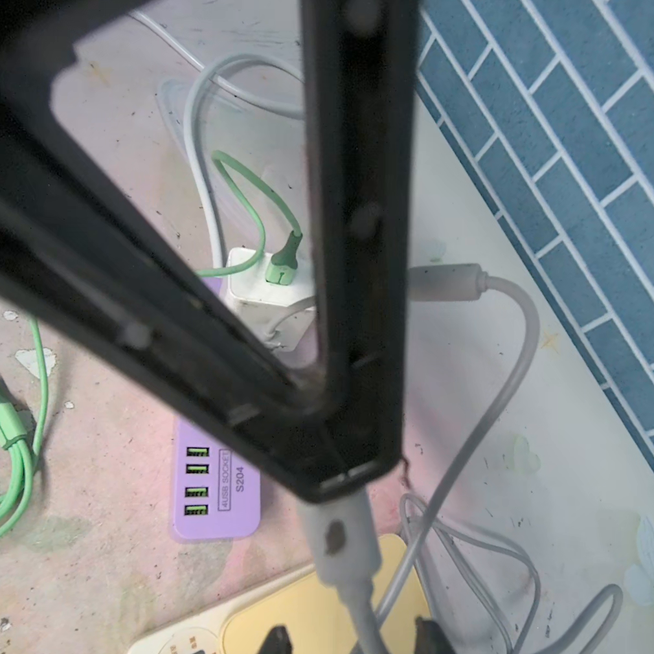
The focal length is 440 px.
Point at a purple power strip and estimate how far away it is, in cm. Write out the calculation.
Position in the image: (214, 478)
Edge pixels: (173, 478), (259, 481)
Span in pixels = sqrt((259 - 173)**2 + (481 - 478)**2) = 86 px
Real span ~ 5.0 cm
Distance = focal length * real span / span in pixels = 440 * 5.0 / 86 = 25.6 cm
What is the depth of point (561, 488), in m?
0.426
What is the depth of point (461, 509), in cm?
36.7
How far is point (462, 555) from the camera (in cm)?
35.3
